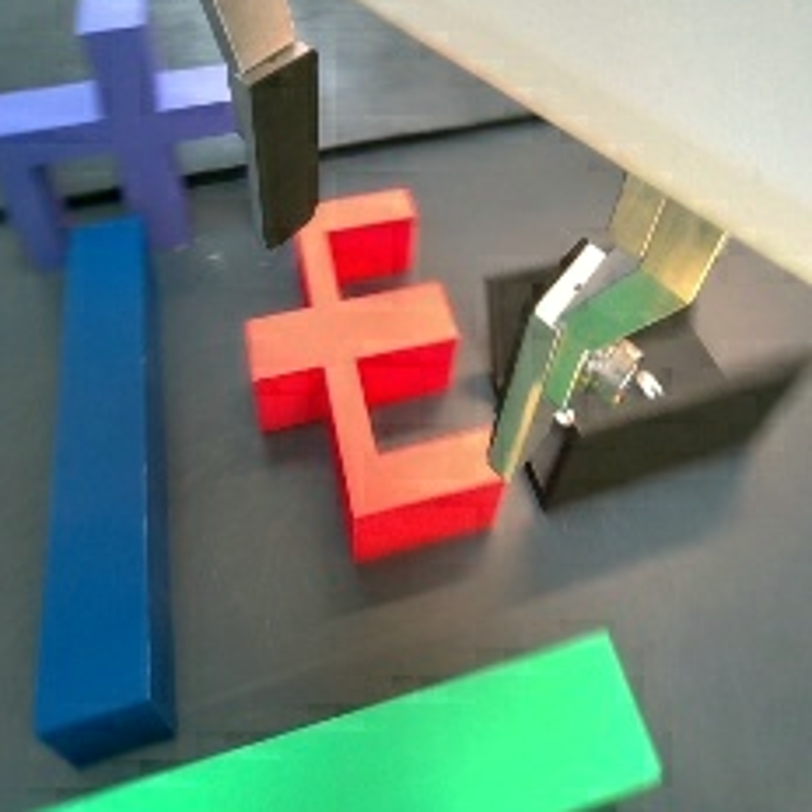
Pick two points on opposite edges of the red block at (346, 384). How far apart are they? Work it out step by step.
True size ≈ 9.7 cm
Edges: (260, 412), (453, 350)
Size in the image = √((453 − 260)² + (412 − 350)²) = 203 px
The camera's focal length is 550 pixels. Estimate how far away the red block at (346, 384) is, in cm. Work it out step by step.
Distance from the camera = focal length × true size ÷ size in the image = 550 × 9.7 ÷ 203 = 26.3 cm
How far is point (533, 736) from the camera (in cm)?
17.5
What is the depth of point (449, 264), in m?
0.333
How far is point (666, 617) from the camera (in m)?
0.232
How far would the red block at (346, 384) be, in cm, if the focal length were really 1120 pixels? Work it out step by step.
Distance from the camera = focal length × true size ÷ size in the image = 1120 × 9.7 ÷ 203 = 53.5 cm
